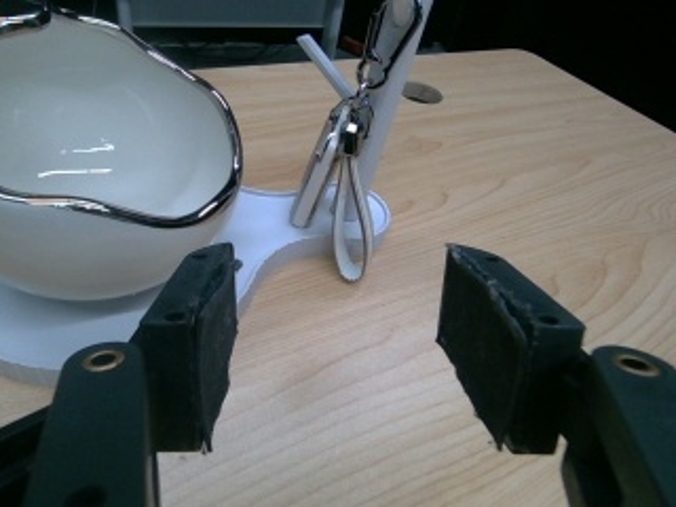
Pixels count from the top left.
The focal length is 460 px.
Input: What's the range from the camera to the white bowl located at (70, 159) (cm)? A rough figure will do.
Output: Maybe 23 centimetres.
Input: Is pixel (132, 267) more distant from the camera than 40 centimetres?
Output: Nope.
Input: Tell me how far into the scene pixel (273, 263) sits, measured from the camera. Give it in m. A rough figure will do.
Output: 0.26 metres, roughly.
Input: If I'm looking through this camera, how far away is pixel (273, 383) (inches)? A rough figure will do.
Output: That's 9 inches.
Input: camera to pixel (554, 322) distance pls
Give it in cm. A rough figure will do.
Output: 7 centimetres, roughly.
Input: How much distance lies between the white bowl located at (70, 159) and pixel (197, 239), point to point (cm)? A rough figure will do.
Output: Somewhere around 10 centimetres.
